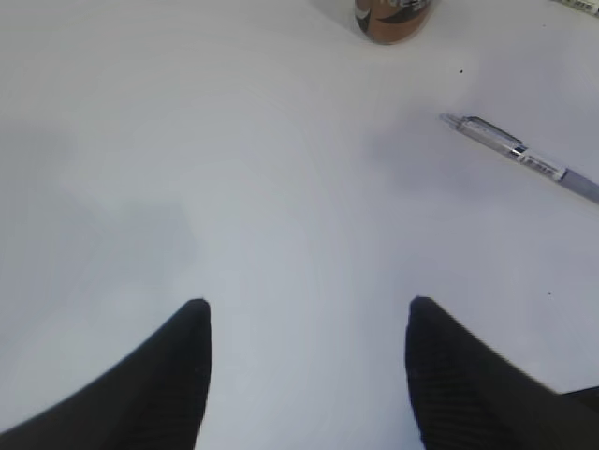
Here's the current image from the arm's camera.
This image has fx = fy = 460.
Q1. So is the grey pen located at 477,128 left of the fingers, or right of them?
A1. Right.

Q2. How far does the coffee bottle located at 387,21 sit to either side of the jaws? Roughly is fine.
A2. Right: 0.06 m.

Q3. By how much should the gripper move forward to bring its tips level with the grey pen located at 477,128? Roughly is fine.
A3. Approximately 0.25 m.

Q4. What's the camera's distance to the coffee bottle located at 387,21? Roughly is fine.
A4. Approximately 0.34 m.

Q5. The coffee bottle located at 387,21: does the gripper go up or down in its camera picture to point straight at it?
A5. Up.

